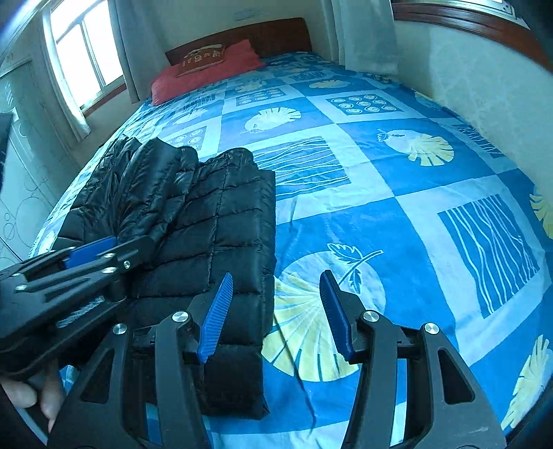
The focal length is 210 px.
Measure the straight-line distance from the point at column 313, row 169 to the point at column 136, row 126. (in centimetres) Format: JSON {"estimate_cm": 107.0}
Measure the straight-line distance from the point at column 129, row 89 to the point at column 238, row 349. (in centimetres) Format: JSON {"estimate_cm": 208.1}
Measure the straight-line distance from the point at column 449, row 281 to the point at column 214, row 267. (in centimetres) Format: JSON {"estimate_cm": 23.4}
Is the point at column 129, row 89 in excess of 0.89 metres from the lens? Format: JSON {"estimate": true}
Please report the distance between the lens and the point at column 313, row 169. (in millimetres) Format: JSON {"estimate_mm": 306}
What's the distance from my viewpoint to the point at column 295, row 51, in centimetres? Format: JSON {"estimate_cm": 130.1}
